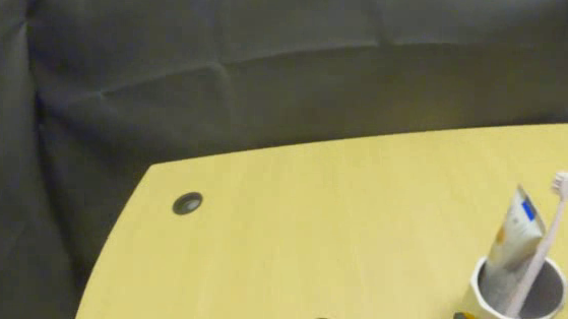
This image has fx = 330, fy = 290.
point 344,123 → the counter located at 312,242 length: 35.0 cm
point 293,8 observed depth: 59.4 cm
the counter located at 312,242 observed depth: 43.4 cm
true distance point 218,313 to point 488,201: 43.0 cm
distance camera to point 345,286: 35.2 cm
